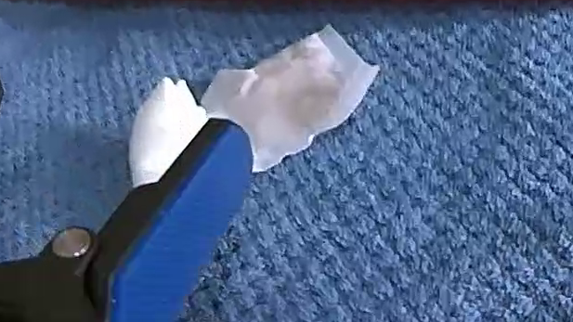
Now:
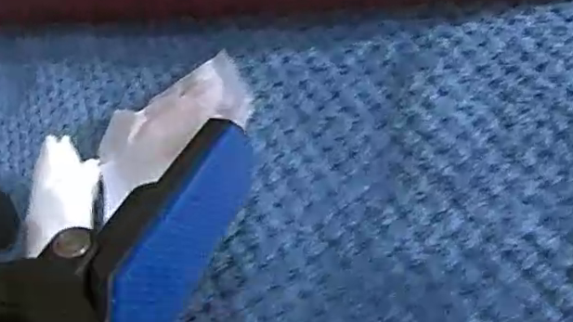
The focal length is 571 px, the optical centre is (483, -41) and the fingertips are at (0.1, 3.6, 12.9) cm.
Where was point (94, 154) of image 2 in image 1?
[200, 103]
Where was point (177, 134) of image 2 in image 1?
[291, 90]
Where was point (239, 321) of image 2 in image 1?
[366, 243]
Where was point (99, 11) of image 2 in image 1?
out of view
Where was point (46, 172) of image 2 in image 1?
[159, 110]
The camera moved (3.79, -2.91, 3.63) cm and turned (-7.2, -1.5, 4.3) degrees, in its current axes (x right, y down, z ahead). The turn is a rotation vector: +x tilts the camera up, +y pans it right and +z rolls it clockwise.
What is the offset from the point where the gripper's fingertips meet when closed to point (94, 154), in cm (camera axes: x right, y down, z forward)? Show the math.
In image 1: (200, 103)
Lens distortion: too large to triangulate
Depth ≈ 15.6 cm
Right of the camera ≈ -13.6 cm
Down from the camera ≈ 6.8 cm
Offset = (right, down, depth) - fingertips = (-13.6, 6.8, 15.6) - (0.1, 3.6, 12.9) = (-13.7, 3.2, 2.7) cm
Between the fingers? no
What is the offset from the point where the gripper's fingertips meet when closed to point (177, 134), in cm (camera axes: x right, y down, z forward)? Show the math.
In image 1: (291, 90)
Lens distortion: too large to triangulate
Depth ≈ 15.4 cm
Right of the camera ≈ -9.6 cm
Down from the camera ≈ 5.5 cm
Offset = (right, down, depth) - fingertips = (-9.6, 5.5, 15.4) - (0.1, 3.6, 12.9) = (-9.7, 1.9, 2.5) cm
Between the fingers? no
